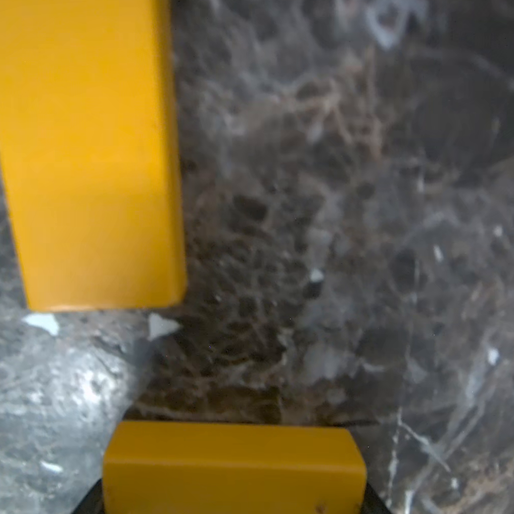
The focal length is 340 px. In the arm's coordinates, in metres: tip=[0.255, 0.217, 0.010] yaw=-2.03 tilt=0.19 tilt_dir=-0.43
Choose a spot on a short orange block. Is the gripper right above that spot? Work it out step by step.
Short orange block: pixel (232, 467)
Where the gripper would land: (229, 486)
Gap right in the picture ≈ 0.001 m
Gap up in the picture ≈ 0.018 m
Picture right, in the arm's axes = (cos(yaw), sin(yaw)) = (cos(-2.03), sin(-2.03)) = (-0.443, -0.896)
Picture up, in the arm's axes = (-sin(yaw), cos(yaw)) = (0.896, -0.443)
Move = gap right × picture right + gap up × picture up = 0.001 × (-0.443, -0.896) + 0.018 × (0.896, -0.443) = (0.016, -0.009) m
New position = tip + move = (0.255, 0.217) + (0.016, -0.009) = (0.271, 0.208) m
Length of the move = √(0.016² + (-0.009)²) = 0.018 m
Lined up (within 0.02 m)? 0.018 < 0.02, so yes
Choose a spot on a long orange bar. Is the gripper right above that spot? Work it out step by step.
Long orange bar: pixel (82, 142)
Where the gripper would land: (229, 486)
Gap right in the picture ≈ -0.025 m
Gap up in the picture ≈ 0.082 m
Picture right, in the arm's axes = (cos(yaw), sin(yaw)) = (cos(-2.03), sin(-2.03)) = (-0.443, -0.896)
Picture up, in the arm's axes = (-sin(yaw), cos(yaw)) = (0.896, -0.443)
Move = gap right × picture right + gap up × picture up = -0.025 × (-0.443, -0.896) + 0.082 × (0.896, -0.443) = (0.085, -0.014) m
New position = tip + move = (0.255, 0.217) + (0.085, -0.014) = (0.340, 0.203) m
Length of the move = √(0.085² + (-0.014)²) = 0.086 m
Lined up (within 0.02 m)? 0.086 ≥ 0.02, so no
